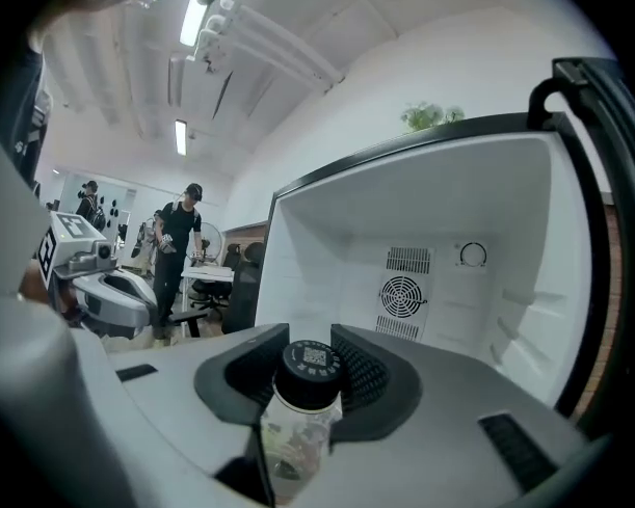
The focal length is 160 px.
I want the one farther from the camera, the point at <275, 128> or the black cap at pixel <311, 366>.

the point at <275, 128>

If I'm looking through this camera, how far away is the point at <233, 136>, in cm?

226.7 cm

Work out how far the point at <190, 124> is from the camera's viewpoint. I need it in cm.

185.8 cm

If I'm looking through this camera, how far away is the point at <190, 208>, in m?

1.510 m

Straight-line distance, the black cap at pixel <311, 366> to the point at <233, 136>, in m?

3.476 m

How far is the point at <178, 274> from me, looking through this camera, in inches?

62.1 in

